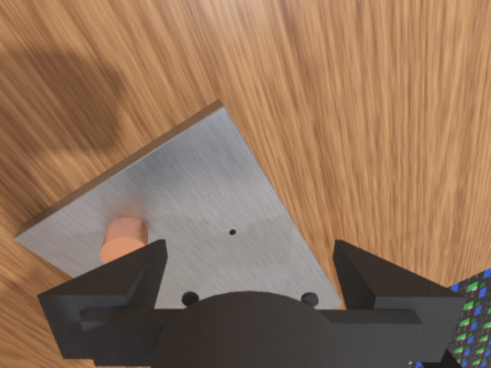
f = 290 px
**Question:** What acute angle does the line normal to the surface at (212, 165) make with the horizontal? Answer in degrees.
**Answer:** 90 degrees

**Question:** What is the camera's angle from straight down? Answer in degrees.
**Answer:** 34 degrees

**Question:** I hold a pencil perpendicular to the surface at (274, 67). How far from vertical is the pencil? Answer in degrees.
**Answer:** 0 degrees

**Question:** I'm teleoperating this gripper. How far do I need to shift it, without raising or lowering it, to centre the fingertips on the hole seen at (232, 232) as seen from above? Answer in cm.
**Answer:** 2.0 centimetres

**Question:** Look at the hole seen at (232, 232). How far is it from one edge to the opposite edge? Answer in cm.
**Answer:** 0.5 centimetres

